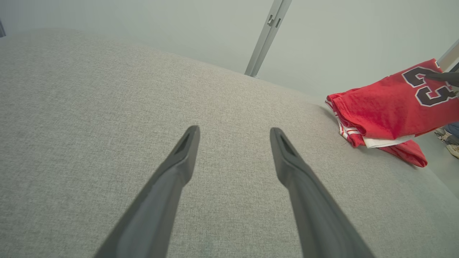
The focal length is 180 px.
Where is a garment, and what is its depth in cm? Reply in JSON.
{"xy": [400, 106], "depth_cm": 33.8}
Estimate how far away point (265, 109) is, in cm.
34.3
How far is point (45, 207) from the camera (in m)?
0.136
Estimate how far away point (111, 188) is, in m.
0.162
